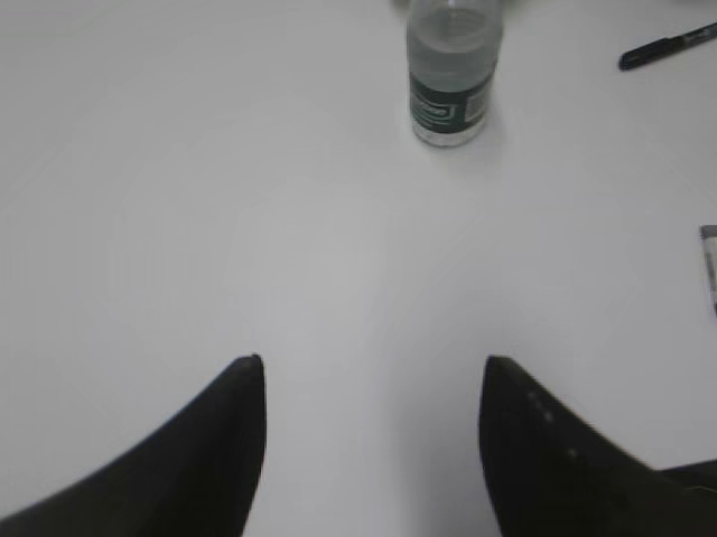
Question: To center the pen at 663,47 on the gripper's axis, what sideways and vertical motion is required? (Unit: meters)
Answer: right 0.223m, up 0.068m

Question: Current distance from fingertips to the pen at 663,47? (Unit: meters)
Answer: 0.417m

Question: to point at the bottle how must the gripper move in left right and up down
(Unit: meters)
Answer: right 0.050m, up 0.076m

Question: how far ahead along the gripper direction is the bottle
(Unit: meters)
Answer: 0.239m

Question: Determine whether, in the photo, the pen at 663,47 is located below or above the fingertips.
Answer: above

